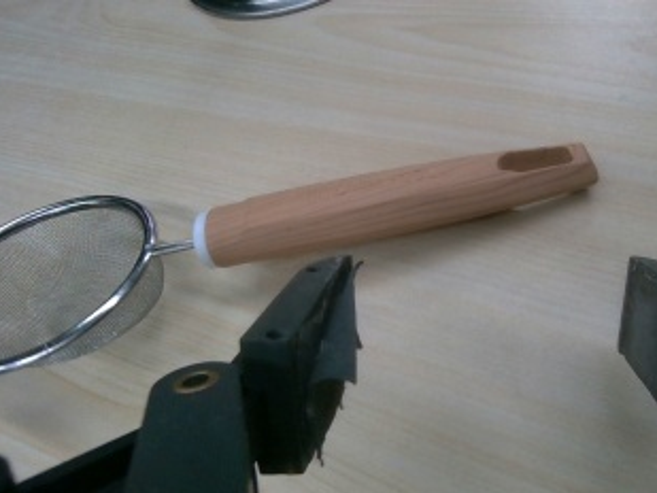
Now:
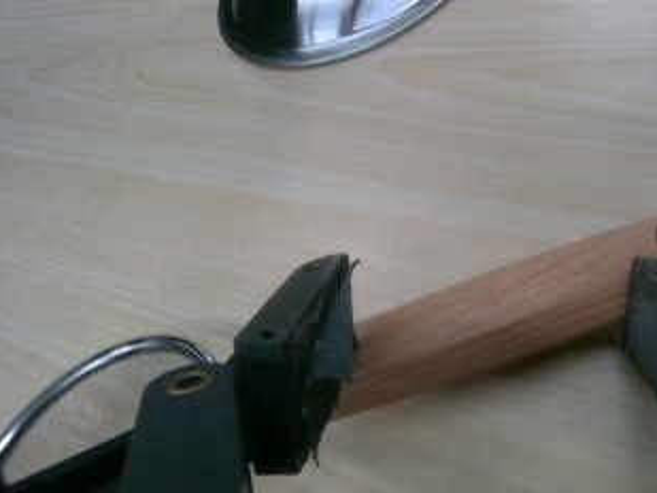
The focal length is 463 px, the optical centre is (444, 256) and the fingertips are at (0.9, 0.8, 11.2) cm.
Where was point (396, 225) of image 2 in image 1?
[309, 134]
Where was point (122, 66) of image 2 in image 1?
[87, 8]
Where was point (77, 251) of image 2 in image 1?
[30, 151]
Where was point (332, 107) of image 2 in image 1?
[270, 49]
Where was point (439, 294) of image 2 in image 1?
[329, 181]
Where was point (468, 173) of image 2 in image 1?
[369, 98]
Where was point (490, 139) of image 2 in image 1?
[389, 75]
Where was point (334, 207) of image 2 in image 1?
[262, 120]
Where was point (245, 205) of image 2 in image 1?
[187, 119]
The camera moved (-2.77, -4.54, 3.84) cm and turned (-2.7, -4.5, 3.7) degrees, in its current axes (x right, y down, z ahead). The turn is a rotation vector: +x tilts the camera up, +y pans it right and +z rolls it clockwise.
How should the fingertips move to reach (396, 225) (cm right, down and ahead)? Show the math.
Same point in image 1: (309, 134)
Lens distortion: small
Corrected for the turn = (309, 134) rotated by (2.7, 4.5, -3.7) degrees = (338, 121)
Shift in y = 121 - 225 = -104 px
Pixels from centre = 121 - 256 = -135 px
Depth = (focal length * move down - pixels from centre * move ahead) / shift = (463 * (-4.54) - (-135) * 3.84) / (-104) = (-2102.02 - (-518.4)) / (-104) = -1583.62 / (-104) = 15.2 cm
Right of the camera = (x - centre x) * depth / focal length = (396 - 444) * 15.2 / 463 = -1.6 cm
Down from the camera = (y - centre y) * depth / focal length = (225 - 256) * 15.2 / 463 = -1.0 cm
Offset = (right, down, depth) - fingertips = (-1.6, -1.0, 15.2) - (0.9, 0.8, 11.2) = (-2.5, -1.8, 4.0) cm
Would closing now pinch that exact spot? no
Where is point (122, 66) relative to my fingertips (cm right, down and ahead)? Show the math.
Same point in image 1: (87, 8)
Lens distortion: small
Corrected for the turn = (87, 8) rotated by (2.7, 4.5, -3.7) degrees = (119, 16)
Shift in y = 16 - 66 = -50 px
Pixels from centre = 16 - 256 = -240 px
Depth = (focal length * move down - pixels from centre * move ahead) / shift = (463 * (-4.54) - (-240) * 3.84) / (-50) = (-2102.02 - (-921.6)) / (-50) = -1180.42 / (-50) = 23.6 cm
Right of the camera ≈ -16.6 cm
Down from the camera ≈ -9.8 cm
Offset = (right, down, depth) - fingertips = (-16.6, -9.8, 23.6) - (0.9, 0.8, 11.2) = (-17.5, -10.6, 12.4) cm
Would closing now pinch that exact spot? no
